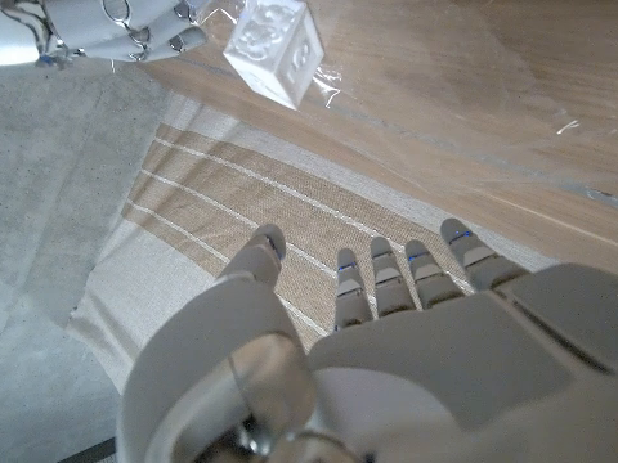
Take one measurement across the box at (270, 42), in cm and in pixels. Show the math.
Real size ≈ 6.8 cm
Edges: (237, 26), (318, 65)
Size in pixels = √((318 − 237)² + (65 − 26)²) = 90 px
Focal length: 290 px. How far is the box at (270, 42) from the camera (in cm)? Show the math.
Depth = focal length × real size ÷ size in pixels = 290 × 6.8 ÷ 90 = 21.9 cm
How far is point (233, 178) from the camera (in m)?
0.740
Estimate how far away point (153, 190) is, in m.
0.899
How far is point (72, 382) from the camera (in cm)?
111.8
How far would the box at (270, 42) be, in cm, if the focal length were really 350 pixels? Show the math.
Depth = focal length × real size ÷ size in pixels = 350 × 6.8 ÷ 90 = 26.4 cm
